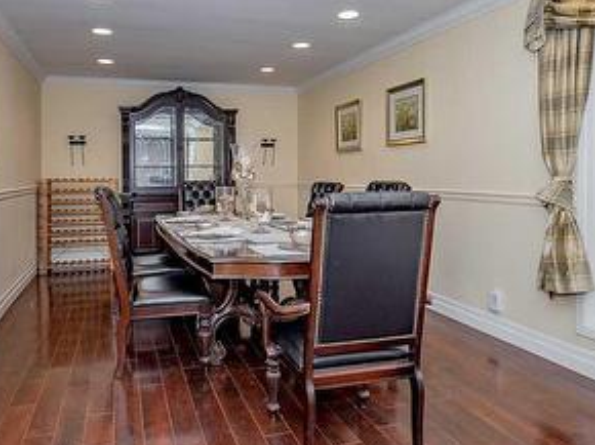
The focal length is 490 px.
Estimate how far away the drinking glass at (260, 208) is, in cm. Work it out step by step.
Opposite edges: (261, 188), (260, 223)
True span ~ 25.1 cm
Span in pixels = sqrt((261 - 260)**2 + (223 - 188)**2) = 35 px
Distance = focal length * true span / span in pixels = 490 * 25.1 / 35 = 351.4 cm
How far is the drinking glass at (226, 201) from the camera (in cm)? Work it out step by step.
Opposite edges: (225, 185), (225, 215)
True span ~ 22.7 cm
Span in pixels = 215 - 185 = 30 px
Distance = focal length * true span / span in pixels = 490 * 22.7 / 30 = 370.8 cm
